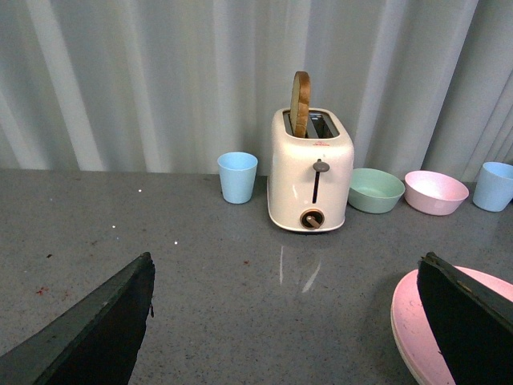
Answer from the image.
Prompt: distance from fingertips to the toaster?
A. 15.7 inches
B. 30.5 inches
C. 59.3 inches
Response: A

